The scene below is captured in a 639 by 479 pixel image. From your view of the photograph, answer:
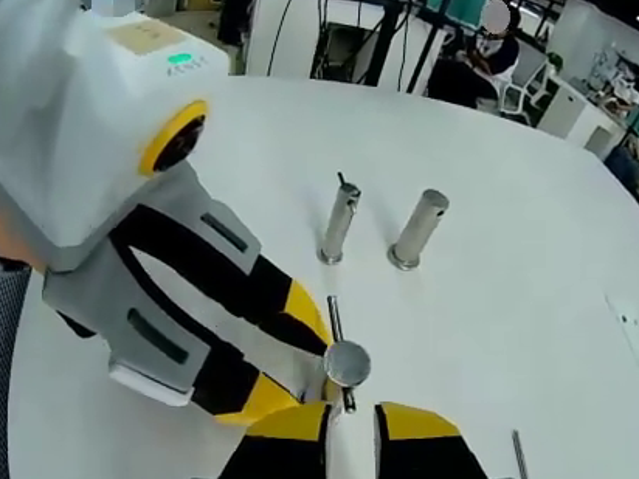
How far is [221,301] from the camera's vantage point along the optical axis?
149 mm

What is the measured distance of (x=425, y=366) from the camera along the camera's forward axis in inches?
7.56

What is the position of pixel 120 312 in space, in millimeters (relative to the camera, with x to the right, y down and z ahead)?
(-66, 23, 92)

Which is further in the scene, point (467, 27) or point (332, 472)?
point (467, 27)

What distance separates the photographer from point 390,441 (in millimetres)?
79

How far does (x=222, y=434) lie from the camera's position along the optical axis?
0.144 meters

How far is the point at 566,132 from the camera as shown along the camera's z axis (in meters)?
2.367

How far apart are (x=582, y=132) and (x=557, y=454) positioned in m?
3.472

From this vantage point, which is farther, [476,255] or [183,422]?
[476,255]

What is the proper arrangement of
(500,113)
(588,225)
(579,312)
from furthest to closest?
1. (500,113)
2. (588,225)
3. (579,312)

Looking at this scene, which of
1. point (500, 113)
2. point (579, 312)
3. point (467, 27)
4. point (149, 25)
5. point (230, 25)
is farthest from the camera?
point (230, 25)

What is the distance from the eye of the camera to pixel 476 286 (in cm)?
24.8

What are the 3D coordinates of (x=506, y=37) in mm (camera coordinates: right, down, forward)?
(1228, -1392, 1643)

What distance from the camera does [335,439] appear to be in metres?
0.153

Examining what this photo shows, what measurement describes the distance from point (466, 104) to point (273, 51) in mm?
1304

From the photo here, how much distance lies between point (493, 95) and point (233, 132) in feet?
7.221

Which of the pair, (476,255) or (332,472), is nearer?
(332,472)

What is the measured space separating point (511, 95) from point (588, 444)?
2521 mm

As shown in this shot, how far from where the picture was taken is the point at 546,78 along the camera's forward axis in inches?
99.03

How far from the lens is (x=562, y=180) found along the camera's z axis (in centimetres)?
46.5

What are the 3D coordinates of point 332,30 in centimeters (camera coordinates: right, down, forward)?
(7.4, -148.4, 198.3)

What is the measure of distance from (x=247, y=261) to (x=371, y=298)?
105 mm

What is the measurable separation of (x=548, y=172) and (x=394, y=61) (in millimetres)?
1667
